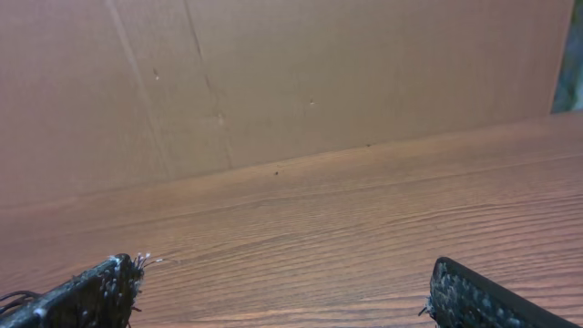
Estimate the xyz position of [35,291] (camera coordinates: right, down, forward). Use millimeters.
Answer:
(-354, 180, 409)

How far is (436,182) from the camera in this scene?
0.447 metres

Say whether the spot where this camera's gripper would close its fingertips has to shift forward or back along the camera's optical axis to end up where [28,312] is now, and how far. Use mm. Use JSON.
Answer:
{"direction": "back", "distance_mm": 36}

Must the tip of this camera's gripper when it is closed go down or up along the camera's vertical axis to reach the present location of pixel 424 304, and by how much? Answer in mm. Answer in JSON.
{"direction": "down", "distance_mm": 98}

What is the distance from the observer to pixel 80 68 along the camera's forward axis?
580mm

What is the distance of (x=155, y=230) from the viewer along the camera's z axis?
1.601ft

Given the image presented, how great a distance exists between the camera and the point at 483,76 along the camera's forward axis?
56.6 cm

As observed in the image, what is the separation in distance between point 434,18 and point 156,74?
1.752ft

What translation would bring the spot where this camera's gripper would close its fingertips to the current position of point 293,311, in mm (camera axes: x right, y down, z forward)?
(5, 115, 202)

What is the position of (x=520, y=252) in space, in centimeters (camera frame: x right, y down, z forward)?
(24.0, 9.4, 30.3)

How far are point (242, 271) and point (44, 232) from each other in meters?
0.457

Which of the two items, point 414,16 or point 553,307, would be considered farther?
point 414,16

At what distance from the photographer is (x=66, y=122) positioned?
625 millimetres

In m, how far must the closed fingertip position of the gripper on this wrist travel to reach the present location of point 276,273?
0.270

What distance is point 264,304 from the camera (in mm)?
311

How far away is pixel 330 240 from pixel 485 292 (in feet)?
1.041

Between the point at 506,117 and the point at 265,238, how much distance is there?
0.547 meters

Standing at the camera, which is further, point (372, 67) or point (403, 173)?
point (372, 67)

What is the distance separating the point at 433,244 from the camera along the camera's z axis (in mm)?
338

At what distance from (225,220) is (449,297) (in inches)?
16.49

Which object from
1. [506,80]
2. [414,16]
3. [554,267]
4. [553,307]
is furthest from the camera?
[506,80]

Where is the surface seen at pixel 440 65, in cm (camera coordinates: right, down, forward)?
(28.8, -18.5, 56.0)

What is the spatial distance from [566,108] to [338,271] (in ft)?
1.981

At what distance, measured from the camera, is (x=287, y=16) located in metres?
0.533

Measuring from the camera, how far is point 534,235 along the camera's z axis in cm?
32.0

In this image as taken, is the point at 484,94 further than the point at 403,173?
Yes

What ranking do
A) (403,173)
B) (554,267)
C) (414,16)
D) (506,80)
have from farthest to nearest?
(506,80) → (414,16) → (403,173) → (554,267)
